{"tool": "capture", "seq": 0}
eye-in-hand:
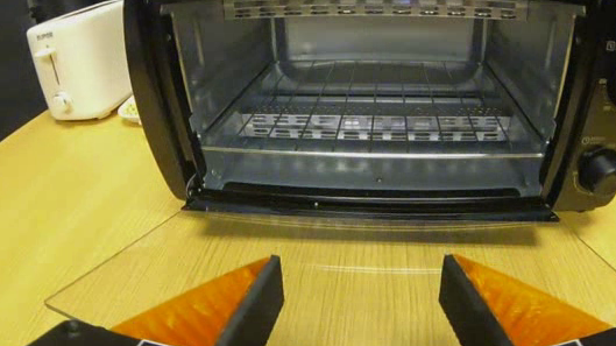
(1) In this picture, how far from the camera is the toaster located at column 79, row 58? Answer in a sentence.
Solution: It's about 0.40 metres away.
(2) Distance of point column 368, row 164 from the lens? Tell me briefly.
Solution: 0.27 metres or so.
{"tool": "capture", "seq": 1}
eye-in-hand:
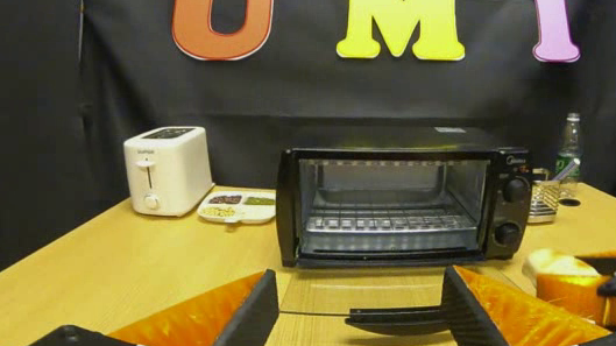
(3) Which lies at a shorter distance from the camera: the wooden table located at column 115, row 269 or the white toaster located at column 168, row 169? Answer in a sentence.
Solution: The wooden table is closer.
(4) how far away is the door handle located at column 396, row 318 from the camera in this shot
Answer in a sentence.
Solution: The depth is 0.32 metres.
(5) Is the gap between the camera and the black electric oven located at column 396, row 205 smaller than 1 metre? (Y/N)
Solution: Y
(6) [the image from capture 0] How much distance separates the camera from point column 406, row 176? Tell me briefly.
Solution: Approximately 0.26 metres.
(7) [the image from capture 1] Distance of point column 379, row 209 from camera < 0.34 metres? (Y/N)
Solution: N
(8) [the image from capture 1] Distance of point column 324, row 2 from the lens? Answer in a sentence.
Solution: The camera is 0.83 metres from point column 324, row 2.
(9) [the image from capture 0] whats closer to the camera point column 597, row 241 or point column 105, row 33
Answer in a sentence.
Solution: Point column 597, row 241 is nearer.
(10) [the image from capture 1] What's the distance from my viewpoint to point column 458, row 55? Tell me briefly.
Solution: 0.85 metres from the camera.
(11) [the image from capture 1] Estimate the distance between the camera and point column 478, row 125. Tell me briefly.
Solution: Estimated at 0.87 metres.
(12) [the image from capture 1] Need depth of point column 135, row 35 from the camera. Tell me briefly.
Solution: Looks like 0.85 metres.
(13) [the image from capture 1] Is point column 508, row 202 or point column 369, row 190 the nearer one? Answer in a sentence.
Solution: That's point column 508, row 202.
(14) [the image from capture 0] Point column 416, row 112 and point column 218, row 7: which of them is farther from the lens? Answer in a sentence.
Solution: Point column 416, row 112, it's more distant.
